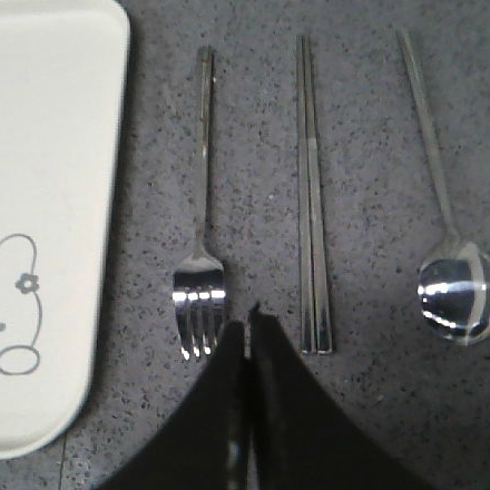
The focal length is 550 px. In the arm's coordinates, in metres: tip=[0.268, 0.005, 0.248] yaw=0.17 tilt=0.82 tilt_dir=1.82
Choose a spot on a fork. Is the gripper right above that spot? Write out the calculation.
Fork: pixel (202, 245)
Where the gripper would land: (283, 423)
Gap right in the picture ≈ -0.037 m
Gap up in the picture ≈ 0.082 m
Picture right, in the arm's axes = (cos(yaw), sin(yaw)) = (cos(0.17), sin(0.17)) = (0.986, 0.169)
Picture up, in the arm's axes = (-sin(yaw), cos(yaw)) = (-0.169, 0.986)
Move = gap right × picture right + gap up × picture up = -0.037 × (0.986, 0.169) + 0.082 × (-0.169, 0.986) = (-0.050, 0.075) m
New position = tip + move = (0.268, 0.005) + (-0.050, 0.075) = (0.218, 0.080) m
Length of the move = √((-0.050)² + 0.075²) = 0.090 m
Lined up (within 0.02 m)? 0.090 ≥ 0.02, so no
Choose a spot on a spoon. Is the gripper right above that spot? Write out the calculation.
Spoon: pixel (451, 268)
Where the gripper would land: (283, 423)
Gap right in the picture ≈ 0.082 m
Gap up in the picture ≈ 0.066 m
Picture right, in the arm's axes = (cos(yaw), sin(yaw)) = (cos(0.17), sin(0.17)) = (0.986, 0.169)
Picture up, in the arm's axes = (-sin(yaw), cos(yaw)) = (-0.169, 0.986)
Move = gap right × picture right + gap up × picture up = 0.082 × (0.986, 0.169) + 0.066 × (-0.169, 0.986) = (0.070, 0.079) m
New position = tip + move = (0.268, 0.005) + (0.070, 0.079) = (0.338, 0.084) m
Length of the move = √(0.070² + 0.079²) = 0.106 m
Lined up (within 0.02 m)? 0.106 ≥ 0.02, so no
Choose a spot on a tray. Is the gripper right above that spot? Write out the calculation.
Tray: pixel (1, 123)
Where the gripper would land: (283, 423)
Gap right in the picture ≈ -0.155 m
Gap up in the picture ≈ 0.164 m
Picture right, in the arm's axes = (cos(yaw), sin(yaw)) = (cos(0.17), sin(0.17)) = (0.986, 0.169)
Picture up, in the arm's axes = (-sin(yaw), cos(yaw)) = (-0.169, 0.986)
Move = gap right × picture right + gap up × picture up = -0.155 × (0.986, 0.169) + 0.164 × (-0.169, 0.986) = (-0.181, 0.136) m
New position = tip + move = (0.268, 0.005) + (-0.181, 0.136) = (0.087, 0.141) m
Length of the move = √((-0.181)² + 0.136²) = 0.226 m
Lined up (within 0.02 m)? 0.226 ≥ 0.02, so no
